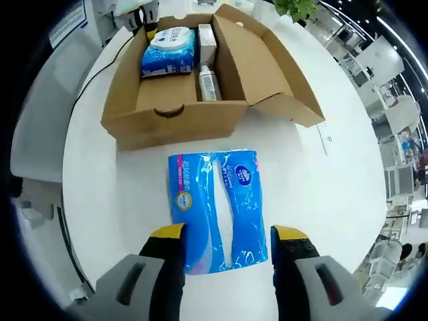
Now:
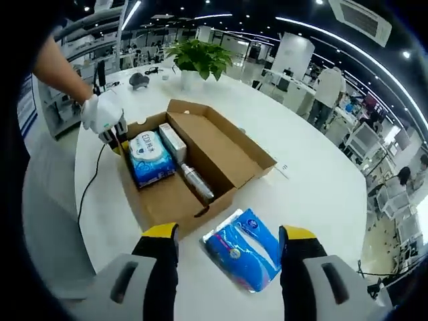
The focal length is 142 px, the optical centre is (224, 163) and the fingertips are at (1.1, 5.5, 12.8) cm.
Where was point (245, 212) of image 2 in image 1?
[243, 152]
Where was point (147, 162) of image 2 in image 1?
[161, 50]
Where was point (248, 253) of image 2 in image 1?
[202, 212]
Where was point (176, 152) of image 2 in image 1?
[201, 48]
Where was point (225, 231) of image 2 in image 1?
[192, 159]
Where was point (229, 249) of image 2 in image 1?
[181, 188]
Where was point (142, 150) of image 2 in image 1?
[163, 39]
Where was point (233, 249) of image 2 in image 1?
[185, 193]
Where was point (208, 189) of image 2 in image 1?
[215, 99]
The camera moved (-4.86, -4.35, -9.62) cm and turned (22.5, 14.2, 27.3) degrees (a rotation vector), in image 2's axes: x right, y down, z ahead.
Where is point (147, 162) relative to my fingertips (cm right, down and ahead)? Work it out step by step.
Same point in image 1: (161, 50)
Lens distortion: too large to triangulate
Estimated depth ≈ 27.1 cm
Right of the camera ≈ -16.6 cm
Down from the camera ≈ -0.3 cm
Offset = (right, down, depth) − fingertips = (-16.6, -0.3, 27.1) − (1.1, 5.5, 12.8) = (-17.7, -5.8, 14.3) cm
Between the fingers? no
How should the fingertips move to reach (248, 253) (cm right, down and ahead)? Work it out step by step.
Same point in image 1: (202, 212)
Lens distortion: too large to triangulate
Estimated depth ≈ 18.9 cm
Right of the camera ≈ 3.7 cm
Down from the camera ≈ 14.3 cm
Offset = (right, down, depth) − fingertips = (3.7, 14.3, 18.9) − (1.1, 5.5, 12.8) = (2.6, 8.8, 6.1) cm
Between the fingers? no
